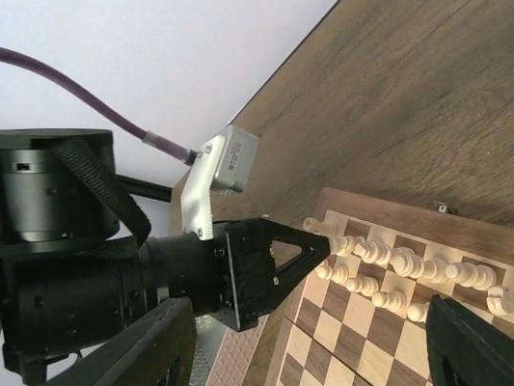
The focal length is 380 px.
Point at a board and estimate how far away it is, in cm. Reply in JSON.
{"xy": [354, 357], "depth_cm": 31.3}
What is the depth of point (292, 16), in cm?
57.3
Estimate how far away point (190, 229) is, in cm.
25.9
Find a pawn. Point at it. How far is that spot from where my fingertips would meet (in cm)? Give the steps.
Where the fingertips would meet: at (310, 322), depth: about 9.5 cm
Pawn: at (392, 301), depth: about 28.5 cm
Ahead = object depth - fingertip depth = 28.5 - 9.5 = 19.0 cm
Right of the fingertips: about 6.6 cm
Down from the fingertips: about 5.3 cm
Straight-line distance = sqrt(ahead^2 + right^2 + down^2) = sqrt(19.0^2 + 6.6^2 + 5.3^2) = 20.8 cm
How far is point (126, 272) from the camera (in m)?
0.212
